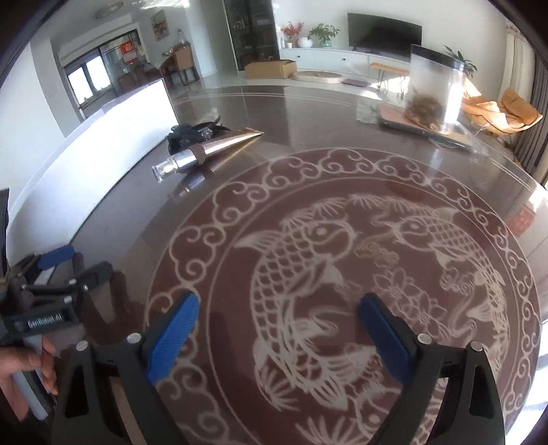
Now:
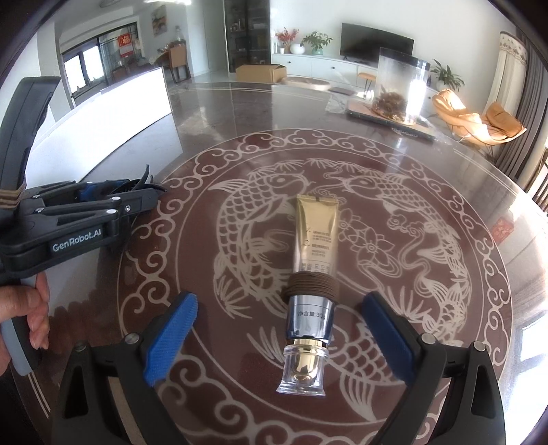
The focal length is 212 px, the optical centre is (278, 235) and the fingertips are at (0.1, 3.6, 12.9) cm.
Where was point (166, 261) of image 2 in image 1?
[197, 345]
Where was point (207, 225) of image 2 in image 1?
[238, 300]
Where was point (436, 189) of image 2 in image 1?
[483, 221]
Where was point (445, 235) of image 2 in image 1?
[492, 284]
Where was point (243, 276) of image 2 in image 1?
[288, 367]
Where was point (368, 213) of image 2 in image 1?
[420, 270]
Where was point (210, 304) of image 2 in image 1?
[253, 396]
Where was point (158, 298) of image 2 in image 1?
[195, 386]
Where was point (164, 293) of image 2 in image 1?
[201, 381]
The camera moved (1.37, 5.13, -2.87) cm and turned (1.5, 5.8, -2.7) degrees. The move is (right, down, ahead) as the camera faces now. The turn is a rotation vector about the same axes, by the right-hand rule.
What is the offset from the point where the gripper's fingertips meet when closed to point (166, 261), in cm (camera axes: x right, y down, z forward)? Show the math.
In image 1: (197, 345)
Lens distortion: too large to triangulate
Depth by eye ≈ 13.5 cm
Right of the camera ≈ -8.0 cm
Down from the camera ≈ 1.9 cm
Offset = (right, down, depth) − fingertips = (-8.0, 1.9, 13.5) − (0.1, 3.6, 12.9) = (-8.1, -1.7, 0.6) cm
Between the fingers? no
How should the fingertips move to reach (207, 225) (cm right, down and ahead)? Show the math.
In image 1: (238, 300)
Lens distortion: small
Without the rotation = (238, 300) rotated by (-1.5, -5.8, 2.7) degrees = (212, 305)
Parallax in y = 305 − 225 = 80 px
Pixels from centre = 305 − 235 = 70 px
Depth = (focal length × move down − pixels from centre × move ahead) / parallax = (212 × 5.13 − 70 × (-2.87)) / 80 = (1087.56 − (-200.9)) / 80 = 1288.46 / 80 = 16.1 cm
Right of the camera ≈ -5.6 cm
Down from the camera ≈ -0.8 cm
Offset = (right, down, depth) − fingertips = (-5.6, -0.8, 16.1) − (0.1, 3.6, 12.9) = (-5.7, -4.4, 3.2) cm
Between the fingers? no
